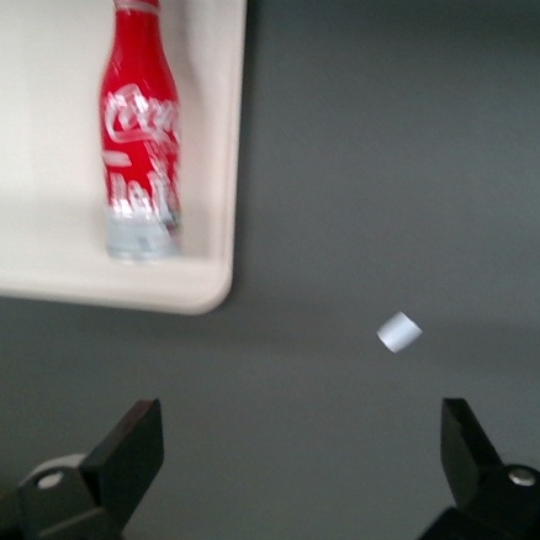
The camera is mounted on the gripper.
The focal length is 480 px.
**Question:** Would pulling the tray at (20, 16) to the left bring it closer to the centre of the photo? Return JSON.
**Answer:** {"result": "no"}

**Question:** Which way should the tray at (20, 16) slide to get farther from the centre of the photo, left or right? Return JSON.
**Answer:** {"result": "left"}

**Question:** To centre the coke bottle at (138, 102) by extending the frame, which side should I extend, left or right? Return JSON.
**Answer:** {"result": "left"}

